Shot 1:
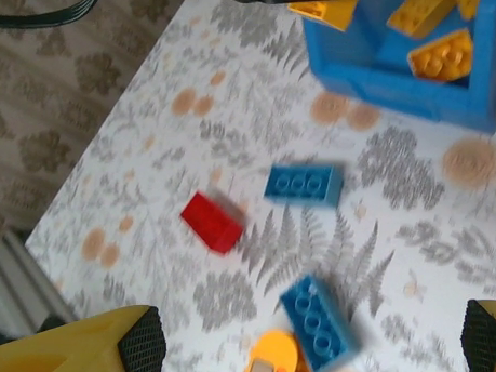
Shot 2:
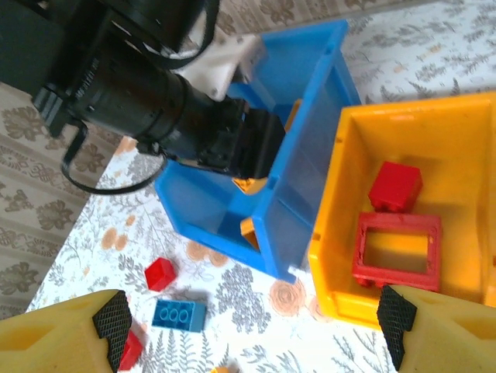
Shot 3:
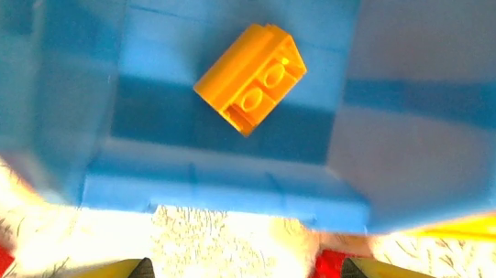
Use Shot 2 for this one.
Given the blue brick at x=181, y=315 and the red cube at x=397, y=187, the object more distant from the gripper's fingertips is the blue brick.
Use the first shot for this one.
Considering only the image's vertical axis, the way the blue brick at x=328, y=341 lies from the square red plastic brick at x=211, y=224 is down.
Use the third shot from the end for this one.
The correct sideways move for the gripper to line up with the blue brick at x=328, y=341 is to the right.
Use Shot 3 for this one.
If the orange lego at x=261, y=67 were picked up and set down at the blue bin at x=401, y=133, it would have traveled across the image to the right.
